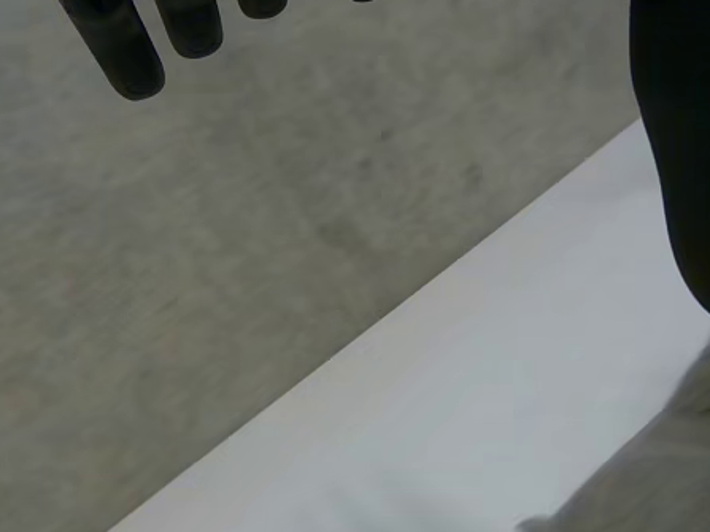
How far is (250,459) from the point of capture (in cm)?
55.1

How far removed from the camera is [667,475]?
0.27 metres

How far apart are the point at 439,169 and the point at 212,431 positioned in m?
0.38

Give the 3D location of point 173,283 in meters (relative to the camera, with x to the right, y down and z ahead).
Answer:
(-0.174, 0.016, 0.611)

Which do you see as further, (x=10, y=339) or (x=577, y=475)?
(x=10, y=339)

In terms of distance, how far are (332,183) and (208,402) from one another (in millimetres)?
257

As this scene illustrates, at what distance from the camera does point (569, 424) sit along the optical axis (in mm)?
345

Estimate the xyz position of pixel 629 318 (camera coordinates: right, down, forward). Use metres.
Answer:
(0.180, 0.034, 0.402)

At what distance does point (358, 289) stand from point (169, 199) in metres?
0.22

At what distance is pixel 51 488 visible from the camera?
1.887ft

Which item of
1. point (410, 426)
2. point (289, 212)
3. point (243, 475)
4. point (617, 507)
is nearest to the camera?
point (617, 507)

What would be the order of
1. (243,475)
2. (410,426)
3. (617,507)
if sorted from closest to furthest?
(617,507) < (410,426) < (243,475)

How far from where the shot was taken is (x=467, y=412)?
1.363 ft

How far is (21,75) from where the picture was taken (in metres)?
0.56

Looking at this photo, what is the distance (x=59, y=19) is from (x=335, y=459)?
458mm

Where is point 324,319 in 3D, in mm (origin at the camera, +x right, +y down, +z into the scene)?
(-31, 57, 670)

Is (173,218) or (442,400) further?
(173,218)

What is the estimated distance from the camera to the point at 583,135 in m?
0.80

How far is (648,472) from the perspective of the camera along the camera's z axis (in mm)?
281

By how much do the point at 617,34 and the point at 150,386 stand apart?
0.73m

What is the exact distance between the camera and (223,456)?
0.59 meters

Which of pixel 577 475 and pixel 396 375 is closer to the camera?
pixel 577 475

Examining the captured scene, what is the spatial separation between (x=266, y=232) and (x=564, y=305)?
1.024ft
